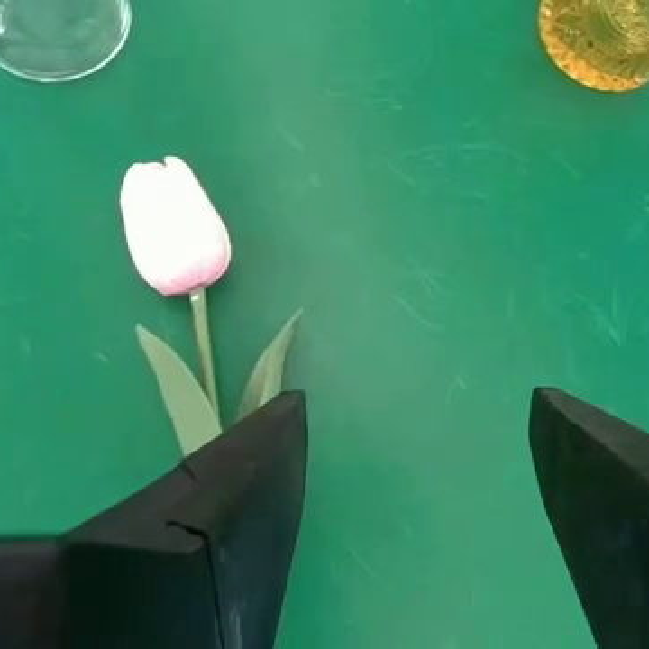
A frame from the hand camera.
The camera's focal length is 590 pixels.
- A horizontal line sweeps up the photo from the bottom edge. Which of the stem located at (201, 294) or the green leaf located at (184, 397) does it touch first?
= the green leaf
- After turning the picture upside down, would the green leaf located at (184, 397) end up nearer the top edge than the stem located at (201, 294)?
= yes
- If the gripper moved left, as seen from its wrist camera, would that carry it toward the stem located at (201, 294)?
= yes
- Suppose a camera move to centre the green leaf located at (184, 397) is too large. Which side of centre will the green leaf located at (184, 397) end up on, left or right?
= right
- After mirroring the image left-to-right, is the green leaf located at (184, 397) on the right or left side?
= right
